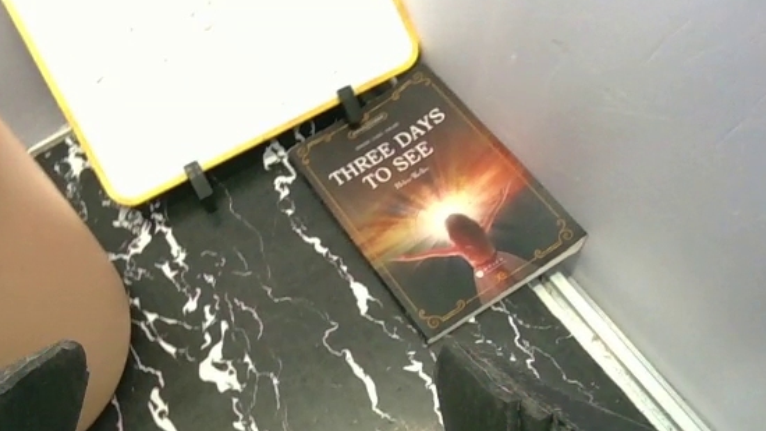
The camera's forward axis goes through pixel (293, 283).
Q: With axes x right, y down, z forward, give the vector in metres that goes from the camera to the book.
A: [0.119, -0.067, 0.487]
